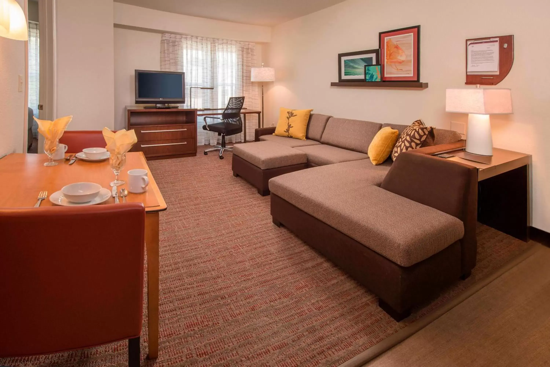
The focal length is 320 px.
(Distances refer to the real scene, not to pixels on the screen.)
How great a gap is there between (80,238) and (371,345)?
133 centimetres

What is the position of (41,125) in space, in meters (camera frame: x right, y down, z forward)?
(-1.30, -0.32, 1.80)

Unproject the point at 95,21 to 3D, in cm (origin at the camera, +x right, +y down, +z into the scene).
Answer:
(-235, -212, 424)

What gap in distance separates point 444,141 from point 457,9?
1.26 meters

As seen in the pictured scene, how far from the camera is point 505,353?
58.4 inches

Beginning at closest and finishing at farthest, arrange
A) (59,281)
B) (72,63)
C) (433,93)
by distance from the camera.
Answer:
(59,281), (433,93), (72,63)

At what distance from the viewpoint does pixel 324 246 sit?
2154mm

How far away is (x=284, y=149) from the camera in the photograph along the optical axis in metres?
3.88

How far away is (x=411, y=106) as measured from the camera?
359 centimetres

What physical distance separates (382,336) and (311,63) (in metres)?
4.55

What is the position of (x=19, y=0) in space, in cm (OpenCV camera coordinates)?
(-166, -118, 210)

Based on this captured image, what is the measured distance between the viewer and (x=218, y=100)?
6488 mm

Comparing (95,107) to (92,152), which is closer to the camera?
(92,152)

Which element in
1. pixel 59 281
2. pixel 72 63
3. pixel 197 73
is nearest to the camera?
pixel 59 281

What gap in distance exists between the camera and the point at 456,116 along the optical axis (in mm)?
3125

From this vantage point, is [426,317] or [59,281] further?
[426,317]

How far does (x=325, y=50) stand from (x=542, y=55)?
2.91 metres

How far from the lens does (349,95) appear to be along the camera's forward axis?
447 cm

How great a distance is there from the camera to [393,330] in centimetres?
163

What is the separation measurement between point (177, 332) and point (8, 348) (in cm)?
80

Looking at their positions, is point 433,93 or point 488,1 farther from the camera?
point 433,93

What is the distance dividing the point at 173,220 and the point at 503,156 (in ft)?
9.12

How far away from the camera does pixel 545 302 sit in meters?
1.84
